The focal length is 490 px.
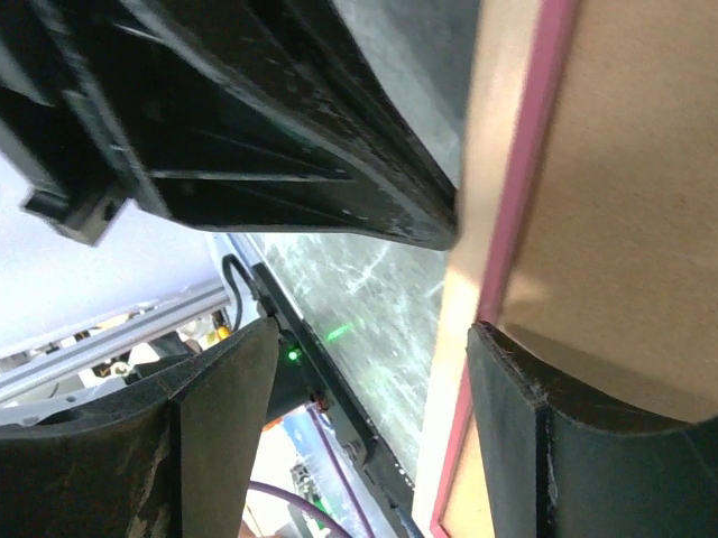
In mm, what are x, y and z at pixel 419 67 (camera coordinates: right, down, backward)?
(19, -64, -152)

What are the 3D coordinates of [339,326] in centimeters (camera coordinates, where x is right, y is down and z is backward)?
(-1.3, 4.0, -34.0)

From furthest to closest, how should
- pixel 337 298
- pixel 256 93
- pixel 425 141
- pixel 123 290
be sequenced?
1. pixel 123 290
2. pixel 337 298
3. pixel 425 141
4. pixel 256 93

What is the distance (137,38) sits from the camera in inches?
3.95

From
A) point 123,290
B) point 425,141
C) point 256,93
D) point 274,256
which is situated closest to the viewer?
point 256,93

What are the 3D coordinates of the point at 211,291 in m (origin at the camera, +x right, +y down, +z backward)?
(-0.219, 0.034, -0.742)

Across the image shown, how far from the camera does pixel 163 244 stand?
65.9 cm

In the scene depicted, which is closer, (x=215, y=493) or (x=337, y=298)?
(x=215, y=493)

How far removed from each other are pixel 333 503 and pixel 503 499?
0.695 metres

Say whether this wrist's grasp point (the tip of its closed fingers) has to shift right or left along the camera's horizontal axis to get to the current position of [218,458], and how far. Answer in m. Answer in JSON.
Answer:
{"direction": "left", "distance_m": 0.033}

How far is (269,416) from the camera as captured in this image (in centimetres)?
40.9

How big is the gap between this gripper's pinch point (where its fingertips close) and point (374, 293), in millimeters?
110

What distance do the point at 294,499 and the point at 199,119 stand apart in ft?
1.061

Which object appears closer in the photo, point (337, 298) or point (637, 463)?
point (637, 463)

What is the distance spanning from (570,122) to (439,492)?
0.659 ft

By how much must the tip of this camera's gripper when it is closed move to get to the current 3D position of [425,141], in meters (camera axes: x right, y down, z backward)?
(0.018, -0.061, -0.015)

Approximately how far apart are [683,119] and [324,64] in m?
0.072

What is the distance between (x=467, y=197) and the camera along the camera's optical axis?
125 millimetres

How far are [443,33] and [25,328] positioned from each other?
68.4 centimetres

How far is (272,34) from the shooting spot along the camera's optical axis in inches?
4.01

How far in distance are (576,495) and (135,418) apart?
0.209ft

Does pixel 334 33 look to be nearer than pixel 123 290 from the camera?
Yes

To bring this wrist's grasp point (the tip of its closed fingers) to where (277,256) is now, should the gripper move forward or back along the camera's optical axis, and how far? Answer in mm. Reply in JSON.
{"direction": "forward", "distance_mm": 261}

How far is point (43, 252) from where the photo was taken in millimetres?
566

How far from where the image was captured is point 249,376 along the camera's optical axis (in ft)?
0.404

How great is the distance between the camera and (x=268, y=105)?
0.320ft

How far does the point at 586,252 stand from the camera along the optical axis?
110mm
